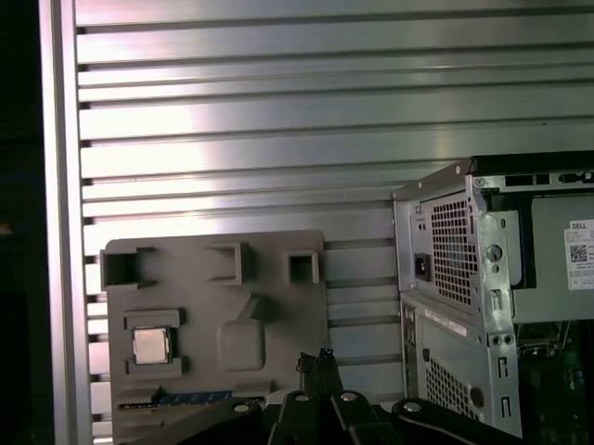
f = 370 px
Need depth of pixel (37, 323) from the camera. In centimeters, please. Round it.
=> Close to 120 cm.
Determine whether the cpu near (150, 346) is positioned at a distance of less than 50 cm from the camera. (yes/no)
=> yes
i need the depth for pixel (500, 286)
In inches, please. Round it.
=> It's 8 in away.
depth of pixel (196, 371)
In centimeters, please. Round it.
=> 36 cm.
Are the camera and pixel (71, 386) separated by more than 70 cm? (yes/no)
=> no
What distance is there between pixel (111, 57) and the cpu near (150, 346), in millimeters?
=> About 299 mm, straight-line.
